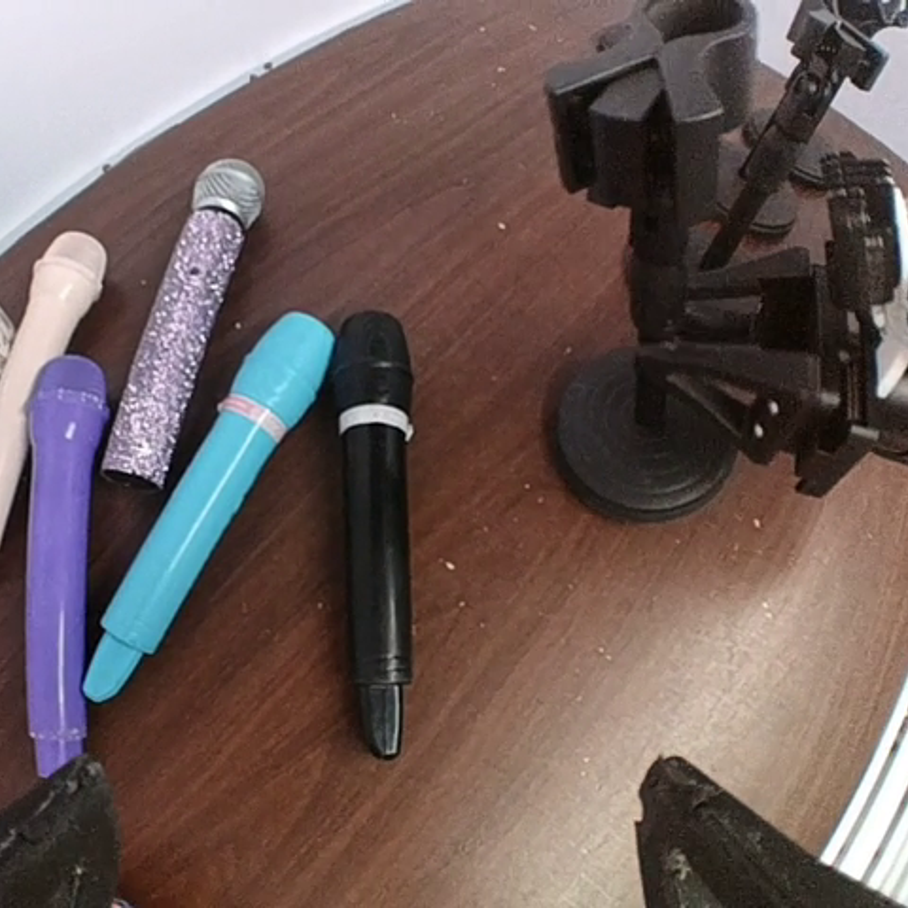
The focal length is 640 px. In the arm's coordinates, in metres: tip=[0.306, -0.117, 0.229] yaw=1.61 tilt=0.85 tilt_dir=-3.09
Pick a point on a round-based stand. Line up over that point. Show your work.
Round-based stand: pixel (634, 473)
Going straight down, the gripper lands at: (384, 763)
Gap right in the image: about 0.138 m
Gap up in the image: about 0.148 m
Image right, in the arm's axes = (cos(yaw), sin(yaw)) = (cos(1.61), sin(1.61)) = (-0.039, 0.999)
Image up, in the arm's axes = (-sin(yaw), cos(yaw)) = (-0.999, -0.039)
Move = gap right * image right + gap up * image up = 0.138 * (-0.039, 0.999) + 0.148 * (-0.999, -0.039) = (-0.153, 0.132) m
New position = tip + move = (0.306, -0.117) + (-0.153, 0.132) = (0.153, 0.015) m
Distance to move = sqrt((-0.153)^2 + 0.132^2) = 0.202 m
Already lined up (within 0.02 m)? 0.202 >= 0.02, so no
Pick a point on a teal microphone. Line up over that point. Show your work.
Teal microphone: pixel (282, 373)
Going straight down, the gripper lands at: (384, 763)
Gap right in the image: about -0.054 m
Gap up in the image: about 0.196 m
Image right, in the arm's axes = (cos(yaw), sin(yaw)) = (cos(1.61), sin(1.61)) = (-0.039, 0.999)
Image up, in the arm's axes = (-sin(yaw), cos(yaw)) = (-0.999, -0.039)
Move = gap right * image right + gap up * image up = -0.054 * (-0.039, 0.999) + 0.196 * (-0.999, -0.039) = (-0.194, -0.062) m
New position = tip + move = (0.306, -0.117) + (-0.194, -0.062) = (0.112, -0.179) m
Distance to move = sqrt((-0.194)^2 + (-0.062)^2) = 0.204 m
Already lined up (within 0.02 m)? 0.204 >= 0.02, so no
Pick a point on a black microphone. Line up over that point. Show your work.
Black microphone: pixel (369, 369)
Going straight down, the gripper lands at: (384, 763)
Gap right in the image: about -0.007 m
Gap up in the image: about 0.197 m
Image right, in the arm's axes = (cos(yaw), sin(yaw)) = (cos(1.61), sin(1.61)) = (-0.039, 0.999)
Image up, in the arm's axes = (-sin(yaw), cos(yaw)) = (-0.999, -0.039)
Move = gap right * image right + gap up * image up = -0.007 * (-0.039, 0.999) + 0.197 * (-0.999, -0.039) = (-0.197, -0.015) m
New position = tip + move = (0.306, -0.117) + (-0.197, -0.015) = (0.109, -0.132) m
Distance to move = sqrt((-0.197)^2 + (-0.015)^2) = 0.198 m
Already lined up (within 0.02 m)? 0.198 >= 0.02, so no
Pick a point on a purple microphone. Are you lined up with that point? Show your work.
Purple microphone: pixel (227, 199)
Going straight down, the gripper lands at: (384, 763)
Gap right in the image: about -0.102 m
Gap up in the image: about 0.331 m
Image right, in the arm's axes = (cos(yaw), sin(yaw)) = (cos(1.61), sin(1.61)) = (-0.039, 0.999)
Image up, in the arm's axes = (-sin(yaw), cos(yaw)) = (-0.999, -0.039)
Move = gap right * image right + gap up * image up = -0.102 * (-0.039, 0.999) + 0.331 * (-0.999, -0.039) = (-0.327, -0.115) m
New position = tip + move = (0.306, -0.117) + (-0.327, -0.115) = (-0.021, -0.232) m
Distance to move = sqrt((-0.327)^2 + (-0.115)^2) = 0.347 m
Lined up (within 0.02 m)? 0.347 >= 0.02, so no
